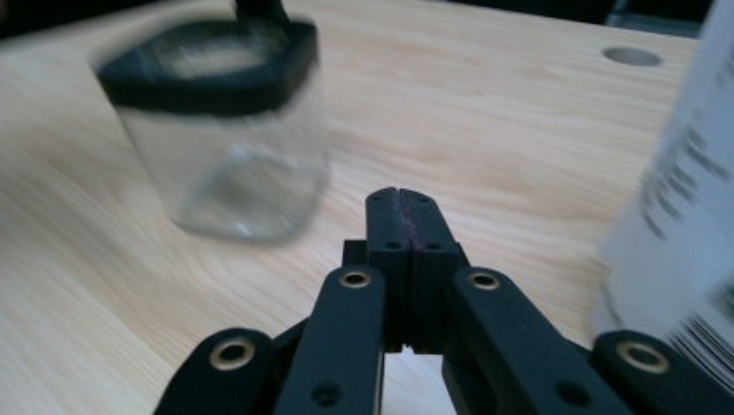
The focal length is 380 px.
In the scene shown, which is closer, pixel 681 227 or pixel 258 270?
pixel 681 227

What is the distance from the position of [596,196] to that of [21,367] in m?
0.265

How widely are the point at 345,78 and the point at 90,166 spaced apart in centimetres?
19.5

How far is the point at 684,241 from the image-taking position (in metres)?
0.100

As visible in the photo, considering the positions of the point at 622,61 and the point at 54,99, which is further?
the point at 622,61

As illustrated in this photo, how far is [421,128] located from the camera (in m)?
0.256

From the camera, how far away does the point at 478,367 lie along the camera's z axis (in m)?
0.064

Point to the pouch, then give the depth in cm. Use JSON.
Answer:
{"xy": [684, 199], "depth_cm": 10.1}

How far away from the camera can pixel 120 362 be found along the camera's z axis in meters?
0.137

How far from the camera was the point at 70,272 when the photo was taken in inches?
6.63

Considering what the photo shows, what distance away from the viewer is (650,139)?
0.244m

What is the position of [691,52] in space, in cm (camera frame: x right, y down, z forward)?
(30.8, -14.7, 35.4)

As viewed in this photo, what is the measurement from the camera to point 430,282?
0.078 meters

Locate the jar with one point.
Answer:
[225, 130]

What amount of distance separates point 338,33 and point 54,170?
0.963ft

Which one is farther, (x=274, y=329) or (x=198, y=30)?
(x=198, y=30)

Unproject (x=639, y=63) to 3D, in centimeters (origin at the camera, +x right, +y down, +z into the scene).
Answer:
(24.7, -13.1, 33.8)

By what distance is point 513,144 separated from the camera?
24.0 centimetres

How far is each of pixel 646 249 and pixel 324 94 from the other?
24.2 cm
